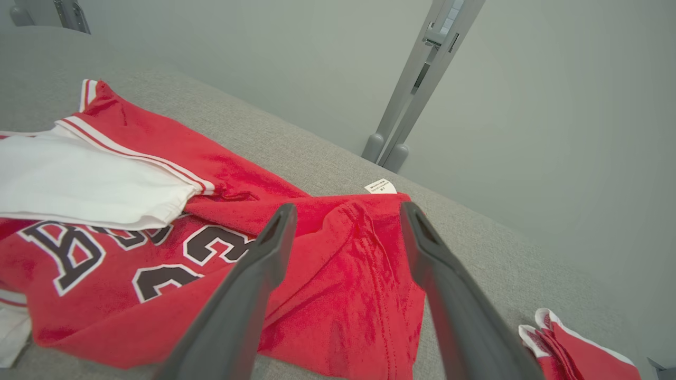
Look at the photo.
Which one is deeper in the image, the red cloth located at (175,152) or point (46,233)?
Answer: red cloth located at (175,152)
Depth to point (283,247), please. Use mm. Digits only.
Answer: 88
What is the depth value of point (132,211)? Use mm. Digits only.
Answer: 182
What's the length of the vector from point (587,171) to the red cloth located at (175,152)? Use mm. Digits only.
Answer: 743
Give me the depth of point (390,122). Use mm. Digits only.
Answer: 637
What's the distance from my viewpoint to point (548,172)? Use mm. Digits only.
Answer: 567
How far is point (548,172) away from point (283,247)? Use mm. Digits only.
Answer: 686
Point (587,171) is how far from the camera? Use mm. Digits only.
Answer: 535
